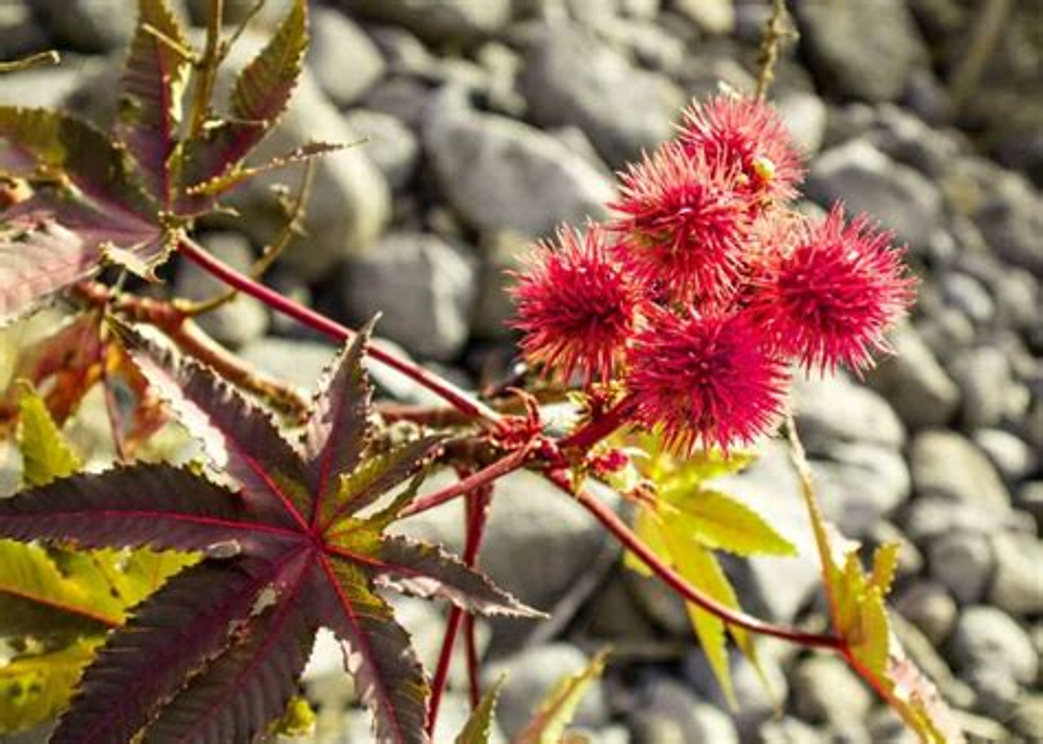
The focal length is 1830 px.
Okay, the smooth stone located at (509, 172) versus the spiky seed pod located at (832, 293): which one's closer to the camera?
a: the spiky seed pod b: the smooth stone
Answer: a: the spiky seed pod
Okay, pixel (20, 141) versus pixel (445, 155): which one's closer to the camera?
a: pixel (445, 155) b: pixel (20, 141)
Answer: b: pixel (20, 141)
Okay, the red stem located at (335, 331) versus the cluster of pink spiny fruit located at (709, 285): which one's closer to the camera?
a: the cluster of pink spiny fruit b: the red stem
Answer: a: the cluster of pink spiny fruit
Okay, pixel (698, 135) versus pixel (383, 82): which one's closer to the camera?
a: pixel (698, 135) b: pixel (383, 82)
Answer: a: pixel (698, 135)
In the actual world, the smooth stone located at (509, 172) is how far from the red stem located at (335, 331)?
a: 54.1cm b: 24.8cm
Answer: a: 54.1cm
